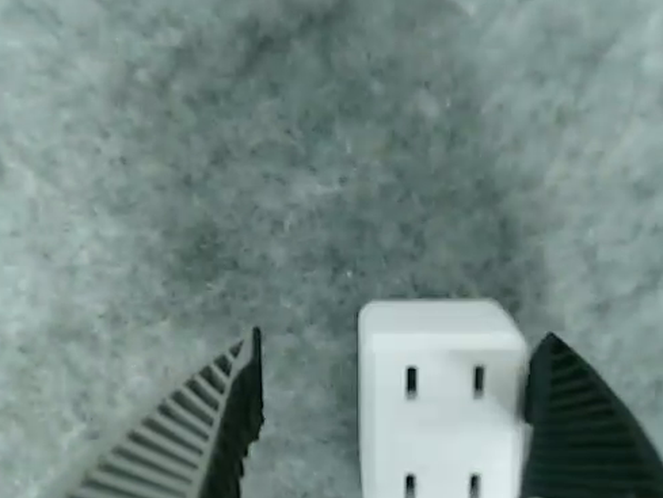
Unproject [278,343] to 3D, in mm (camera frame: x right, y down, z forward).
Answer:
(-11, 19, 122)

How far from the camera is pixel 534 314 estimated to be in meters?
0.122

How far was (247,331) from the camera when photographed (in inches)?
4.76

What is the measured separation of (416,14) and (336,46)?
0.047ft

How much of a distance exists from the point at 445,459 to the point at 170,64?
3.27 inches

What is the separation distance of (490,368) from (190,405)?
51mm

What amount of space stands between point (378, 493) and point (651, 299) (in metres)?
0.063

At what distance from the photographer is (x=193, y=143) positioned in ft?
0.357

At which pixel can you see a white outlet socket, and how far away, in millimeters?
(441, 428), 108 millimeters

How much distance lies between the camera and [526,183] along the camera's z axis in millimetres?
112

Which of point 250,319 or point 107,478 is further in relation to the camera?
point 250,319

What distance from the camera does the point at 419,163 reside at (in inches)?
4.39

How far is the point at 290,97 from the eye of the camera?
107 millimetres

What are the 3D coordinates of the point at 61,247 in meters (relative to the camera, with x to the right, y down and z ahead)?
(-0.051, 0.000, 0.116)

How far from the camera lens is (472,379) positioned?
0.348 ft

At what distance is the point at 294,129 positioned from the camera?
0.358 feet
